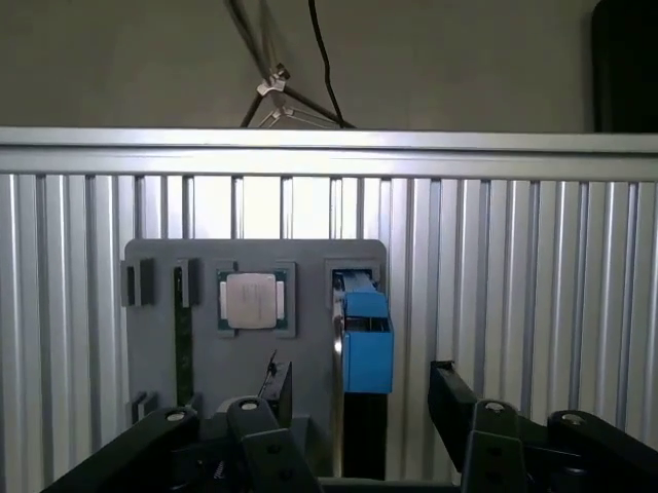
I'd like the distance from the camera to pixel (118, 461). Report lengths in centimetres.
8.6 centimetres.
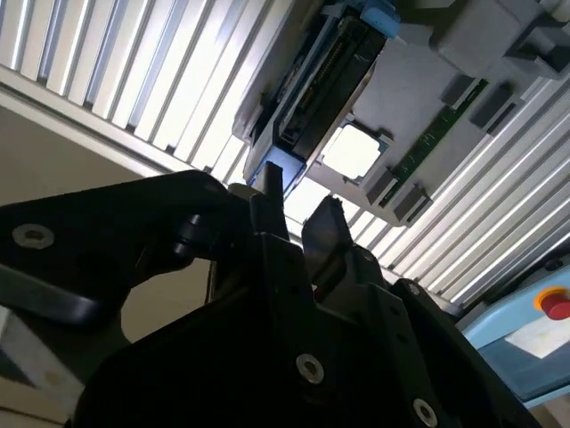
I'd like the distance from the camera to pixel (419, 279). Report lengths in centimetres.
42.3 centimetres.
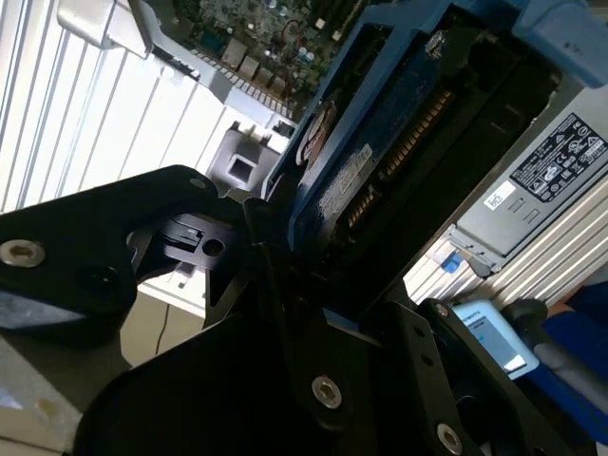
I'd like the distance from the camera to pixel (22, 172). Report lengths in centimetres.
49.2 centimetres.
